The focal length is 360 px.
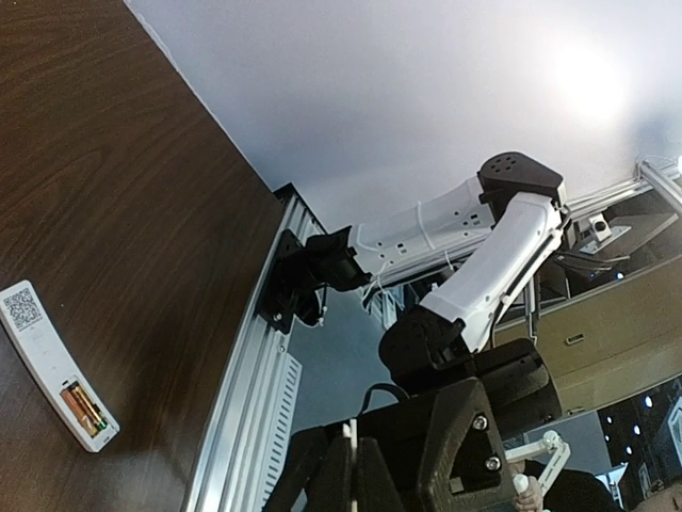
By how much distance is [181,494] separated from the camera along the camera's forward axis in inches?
10.98

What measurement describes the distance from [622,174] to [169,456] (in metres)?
0.917

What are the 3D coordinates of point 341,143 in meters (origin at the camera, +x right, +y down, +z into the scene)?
(-0.017, -0.230, 0.644)

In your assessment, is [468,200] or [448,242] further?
[448,242]

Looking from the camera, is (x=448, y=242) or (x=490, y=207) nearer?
(x=490, y=207)

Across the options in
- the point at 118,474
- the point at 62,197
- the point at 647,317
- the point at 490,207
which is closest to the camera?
the point at 118,474

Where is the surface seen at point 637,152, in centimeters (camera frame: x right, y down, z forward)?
(61.1, -24.4, 56.9)

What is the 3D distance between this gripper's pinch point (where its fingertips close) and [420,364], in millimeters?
190

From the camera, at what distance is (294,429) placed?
18.31 inches

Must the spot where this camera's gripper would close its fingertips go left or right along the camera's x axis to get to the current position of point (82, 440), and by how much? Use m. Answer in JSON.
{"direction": "left", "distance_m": 0.216}

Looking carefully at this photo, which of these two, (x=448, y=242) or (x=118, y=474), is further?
(x=448, y=242)

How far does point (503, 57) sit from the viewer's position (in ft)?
1.662

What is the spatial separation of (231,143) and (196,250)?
9.68 inches

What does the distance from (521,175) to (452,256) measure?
1.369 ft

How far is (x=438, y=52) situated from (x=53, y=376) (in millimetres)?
662

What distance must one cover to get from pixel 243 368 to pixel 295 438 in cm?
27.3

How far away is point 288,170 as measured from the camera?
685 mm

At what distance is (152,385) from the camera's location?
30.7 cm

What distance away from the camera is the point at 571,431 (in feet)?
10.248

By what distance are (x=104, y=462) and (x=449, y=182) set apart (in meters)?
0.690

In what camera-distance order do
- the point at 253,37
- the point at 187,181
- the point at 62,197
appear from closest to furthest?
the point at 62,197, the point at 187,181, the point at 253,37

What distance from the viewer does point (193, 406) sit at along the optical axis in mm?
340

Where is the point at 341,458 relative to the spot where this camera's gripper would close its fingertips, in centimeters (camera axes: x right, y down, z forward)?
(-0.3, -0.7, -1.4)

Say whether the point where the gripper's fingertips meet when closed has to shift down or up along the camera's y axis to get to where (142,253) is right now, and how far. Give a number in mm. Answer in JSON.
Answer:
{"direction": "up", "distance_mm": 68}

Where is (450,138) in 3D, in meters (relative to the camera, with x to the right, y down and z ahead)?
(0.184, -0.237, 0.617)

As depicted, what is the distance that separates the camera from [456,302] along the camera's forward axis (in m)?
0.308

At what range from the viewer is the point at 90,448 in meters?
0.212
